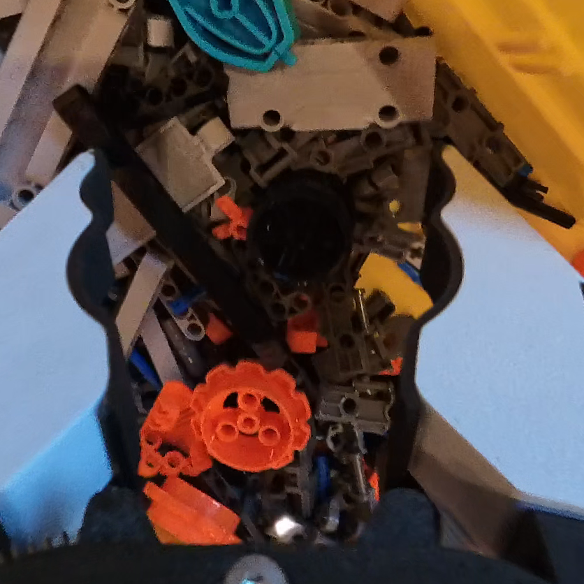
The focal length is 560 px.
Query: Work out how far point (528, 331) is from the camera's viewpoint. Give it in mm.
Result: 84
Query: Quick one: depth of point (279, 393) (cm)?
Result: 18.8
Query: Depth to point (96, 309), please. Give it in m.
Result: 0.105
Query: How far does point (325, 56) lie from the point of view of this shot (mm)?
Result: 139
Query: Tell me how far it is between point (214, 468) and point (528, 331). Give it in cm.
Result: 16.1
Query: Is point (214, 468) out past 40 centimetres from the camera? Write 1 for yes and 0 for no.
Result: 0
